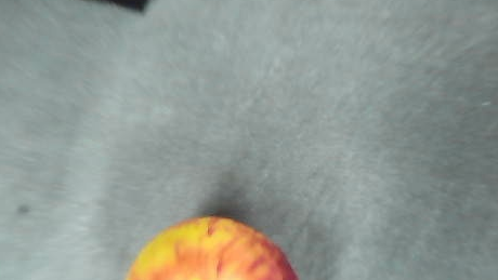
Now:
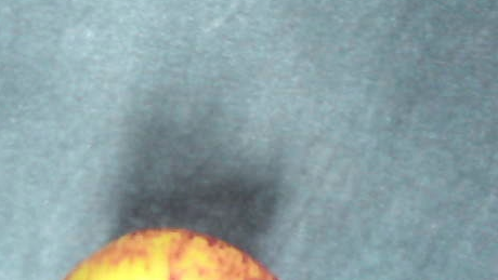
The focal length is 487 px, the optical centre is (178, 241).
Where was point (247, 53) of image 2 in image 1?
[267, 121]
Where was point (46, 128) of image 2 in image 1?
[138, 167]
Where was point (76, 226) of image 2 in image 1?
[154, 230]
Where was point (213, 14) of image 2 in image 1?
[246, 98]
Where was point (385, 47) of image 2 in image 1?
[358, 116]
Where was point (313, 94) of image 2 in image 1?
[311, 145]
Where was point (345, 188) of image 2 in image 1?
[334, 205]
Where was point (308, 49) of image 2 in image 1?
[307, 118]
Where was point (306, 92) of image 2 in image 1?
[307, 144]
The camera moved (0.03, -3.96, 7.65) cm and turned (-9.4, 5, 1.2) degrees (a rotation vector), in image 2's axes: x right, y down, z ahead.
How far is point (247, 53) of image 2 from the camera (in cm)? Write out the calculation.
Same point in image 1: (267, 121)
Lens distortion: small
Without the rotation = (267, 121) rotated by (9.4, -5, -1.2) degrees = (224, 32)
Disparity in x = 224 - 247 = -23 px
Pixels from centre = 224 - 178 = 46 px
Depth = (focal length * move right - pixels from centre * move ahead) / disparity = (487 * 0.03 - 46 * 7.65) / (-23) = (14.61 - 351.9) / (-23) = -337.29 / (-23) = 14.7 cm
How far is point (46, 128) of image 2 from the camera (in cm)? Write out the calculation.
Same point in image 1: (138, 167)
Lens distortion: small
Without the rotation = (138, 167) rotated by (9.4, -5, -1.2) degrees = (90, 82)
Disparity in y = 82 - 128 = -46 px
Pixels from centre = 82 - 241 = -159 px
Depth = (focal length * move down - pixels from centre * move ahead) / disparity = (487 * (-3.96) - (-159) * 7.65) / (-46) = (-1928.52 - (-1216.35)) / (-46) = -712.17 / (-46) = 15.5 cm
